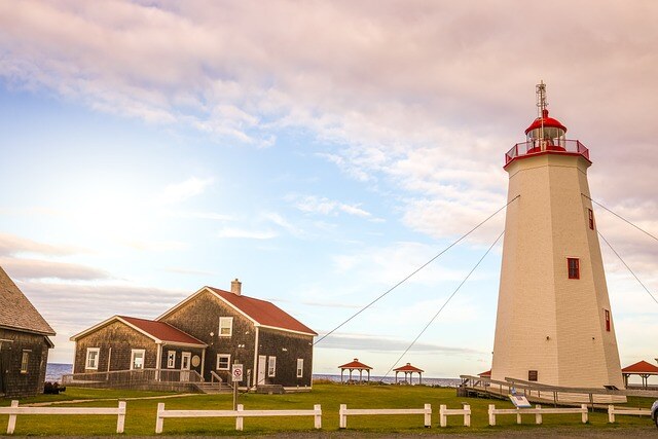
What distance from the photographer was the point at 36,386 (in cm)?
3241

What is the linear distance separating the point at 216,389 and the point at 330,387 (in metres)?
19.2

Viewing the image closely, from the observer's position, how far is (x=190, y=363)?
42.2 metres

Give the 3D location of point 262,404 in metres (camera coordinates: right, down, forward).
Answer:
(-3.13, 8.73, 30.97)

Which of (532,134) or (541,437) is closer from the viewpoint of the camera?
(541,437)

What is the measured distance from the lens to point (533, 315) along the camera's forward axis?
34312 millimetres

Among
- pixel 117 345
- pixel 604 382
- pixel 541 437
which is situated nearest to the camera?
pixel 541 437

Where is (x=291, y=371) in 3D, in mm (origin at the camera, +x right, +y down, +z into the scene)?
(-2605, 10562, 45594)

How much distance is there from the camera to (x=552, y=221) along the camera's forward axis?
35000 millimetres

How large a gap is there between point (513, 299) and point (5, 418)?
982 inches

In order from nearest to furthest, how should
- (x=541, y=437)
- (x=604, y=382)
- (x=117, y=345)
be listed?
1. (x=541, y=437)
2. (x=604, y=382)
3. (x=117, y=345)

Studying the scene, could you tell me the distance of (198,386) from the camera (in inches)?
1537

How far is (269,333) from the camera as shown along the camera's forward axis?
43094 millimetres

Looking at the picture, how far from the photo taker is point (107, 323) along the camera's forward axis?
136 ft

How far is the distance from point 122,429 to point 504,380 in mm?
23374

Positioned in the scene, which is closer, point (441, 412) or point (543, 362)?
point (441, 412)

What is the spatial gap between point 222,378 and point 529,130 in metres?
24.4

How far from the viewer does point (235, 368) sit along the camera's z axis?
23.5m

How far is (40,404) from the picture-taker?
26.8 meters

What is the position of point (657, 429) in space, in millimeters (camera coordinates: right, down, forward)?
(11768, 7514, 23531)

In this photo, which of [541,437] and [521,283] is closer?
[541,437]

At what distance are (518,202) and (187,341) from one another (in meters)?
22.1

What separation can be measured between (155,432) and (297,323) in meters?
31.9
